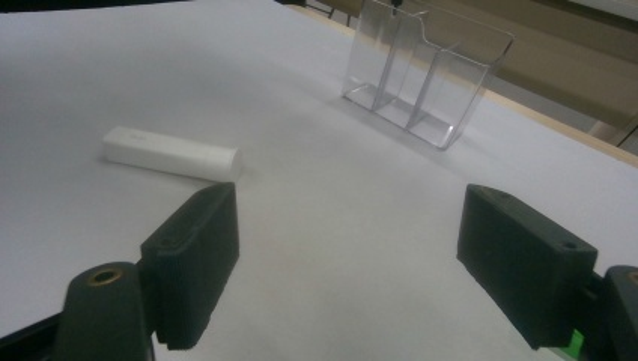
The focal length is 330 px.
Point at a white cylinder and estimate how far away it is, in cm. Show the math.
Location: (172, 154)
Endpoints: (102, 141), (239, 168)
Size in pixels = sqrt((239 - 102)**2 + (168 - 141)**2) = 140 px
True size ~ 9.2 cm
Distance = focal length * true size / size in pixels = 330 * 9.2 / 140 = 21.7 cm
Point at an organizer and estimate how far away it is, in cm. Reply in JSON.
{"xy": [426, 71], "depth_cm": 28.7}
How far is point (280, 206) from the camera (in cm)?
22.7
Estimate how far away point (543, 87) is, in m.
1.462
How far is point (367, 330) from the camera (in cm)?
17.4
